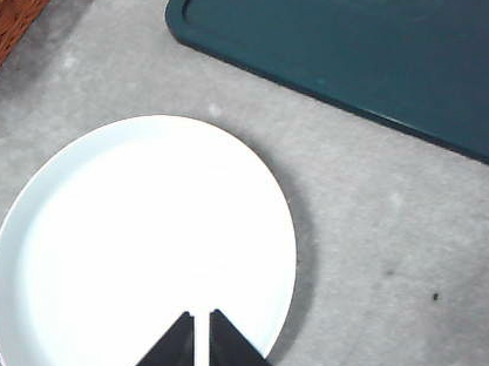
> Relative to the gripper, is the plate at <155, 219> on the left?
Yes.
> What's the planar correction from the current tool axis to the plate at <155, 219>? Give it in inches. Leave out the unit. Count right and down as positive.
-1.1, 2.2
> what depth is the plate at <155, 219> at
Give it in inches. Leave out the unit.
12.7
